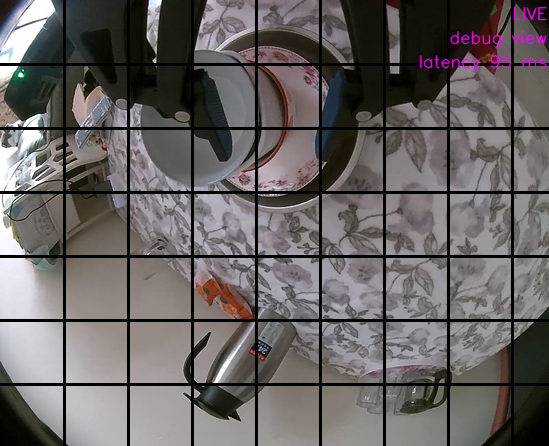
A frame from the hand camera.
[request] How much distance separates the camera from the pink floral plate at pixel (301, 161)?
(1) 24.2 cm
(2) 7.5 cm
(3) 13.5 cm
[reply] (1)
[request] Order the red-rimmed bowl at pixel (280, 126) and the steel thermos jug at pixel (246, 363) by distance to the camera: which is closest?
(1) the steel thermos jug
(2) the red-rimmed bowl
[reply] (2)
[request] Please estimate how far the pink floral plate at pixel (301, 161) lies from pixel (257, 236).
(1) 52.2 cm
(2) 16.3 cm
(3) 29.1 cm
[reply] (2)
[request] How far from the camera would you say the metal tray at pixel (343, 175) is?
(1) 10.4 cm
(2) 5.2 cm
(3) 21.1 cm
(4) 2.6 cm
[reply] (3)
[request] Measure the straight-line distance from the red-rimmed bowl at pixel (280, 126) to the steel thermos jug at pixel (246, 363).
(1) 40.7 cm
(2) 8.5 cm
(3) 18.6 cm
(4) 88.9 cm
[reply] (1)
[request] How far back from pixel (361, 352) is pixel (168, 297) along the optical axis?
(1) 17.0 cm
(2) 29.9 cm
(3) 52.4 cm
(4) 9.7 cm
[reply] (1)
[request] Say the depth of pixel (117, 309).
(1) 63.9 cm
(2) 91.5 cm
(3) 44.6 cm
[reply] (3)
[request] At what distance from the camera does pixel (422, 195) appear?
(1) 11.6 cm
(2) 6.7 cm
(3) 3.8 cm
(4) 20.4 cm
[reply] (4)
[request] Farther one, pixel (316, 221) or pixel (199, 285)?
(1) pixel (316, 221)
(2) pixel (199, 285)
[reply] (2)
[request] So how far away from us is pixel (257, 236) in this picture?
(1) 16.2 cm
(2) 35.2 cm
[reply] (2)
